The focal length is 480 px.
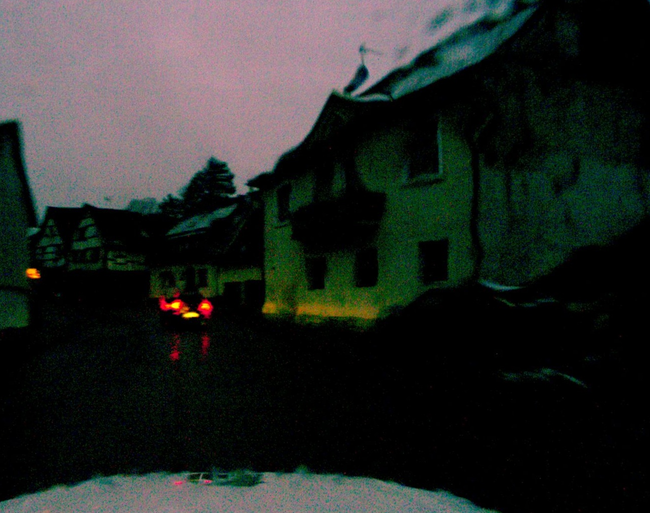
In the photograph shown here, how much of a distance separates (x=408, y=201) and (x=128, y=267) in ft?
109

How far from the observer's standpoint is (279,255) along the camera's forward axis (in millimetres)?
21915

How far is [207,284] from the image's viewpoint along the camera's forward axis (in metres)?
35.3

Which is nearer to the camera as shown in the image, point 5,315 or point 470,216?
point 5,315

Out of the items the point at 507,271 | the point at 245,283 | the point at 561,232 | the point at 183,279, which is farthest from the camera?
the point at 183,279

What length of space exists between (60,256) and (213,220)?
24.1 m

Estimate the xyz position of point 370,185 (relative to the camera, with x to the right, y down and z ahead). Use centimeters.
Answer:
(143, -233, 1706)

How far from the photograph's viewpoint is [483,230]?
1331 cm

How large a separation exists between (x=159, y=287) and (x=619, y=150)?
33641mm

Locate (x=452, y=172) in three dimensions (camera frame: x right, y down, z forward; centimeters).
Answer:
(331, -221, 1427)

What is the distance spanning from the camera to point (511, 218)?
13797 millimetres

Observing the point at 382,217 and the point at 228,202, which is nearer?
the point at 382,217

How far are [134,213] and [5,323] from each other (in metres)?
37.5

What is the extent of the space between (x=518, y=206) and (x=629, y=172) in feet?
13.6

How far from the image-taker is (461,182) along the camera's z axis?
14.0m

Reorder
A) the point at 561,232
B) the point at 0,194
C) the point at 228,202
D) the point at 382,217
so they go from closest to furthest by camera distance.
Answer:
the point at 0,194 → the point at 561,232 → the point at 382,217 → the point at 228,202

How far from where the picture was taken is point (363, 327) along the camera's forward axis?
16865 mm

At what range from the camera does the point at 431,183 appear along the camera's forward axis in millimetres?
14869

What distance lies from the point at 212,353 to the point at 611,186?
39.2 ft

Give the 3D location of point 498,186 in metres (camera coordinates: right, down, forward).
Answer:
(4.21, -1.68, 13.46)

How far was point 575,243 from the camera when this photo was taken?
14807 mm

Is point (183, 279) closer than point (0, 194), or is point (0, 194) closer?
point (0, 194)

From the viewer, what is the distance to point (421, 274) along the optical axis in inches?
598
